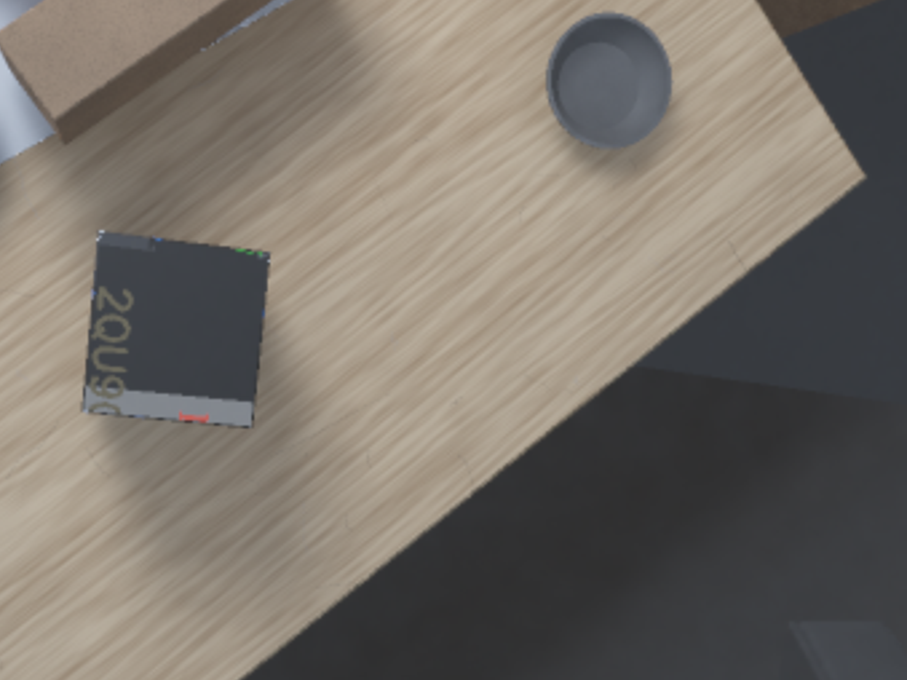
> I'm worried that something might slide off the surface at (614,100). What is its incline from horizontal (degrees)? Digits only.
0
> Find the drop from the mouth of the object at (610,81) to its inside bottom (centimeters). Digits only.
1.4
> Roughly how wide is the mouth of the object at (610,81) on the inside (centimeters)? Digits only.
5.5
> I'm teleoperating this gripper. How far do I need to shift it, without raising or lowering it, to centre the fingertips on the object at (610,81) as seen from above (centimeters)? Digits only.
23.9
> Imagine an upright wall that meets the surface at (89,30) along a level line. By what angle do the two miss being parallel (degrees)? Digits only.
90
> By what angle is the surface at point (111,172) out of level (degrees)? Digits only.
0
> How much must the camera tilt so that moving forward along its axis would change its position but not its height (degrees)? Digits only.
75
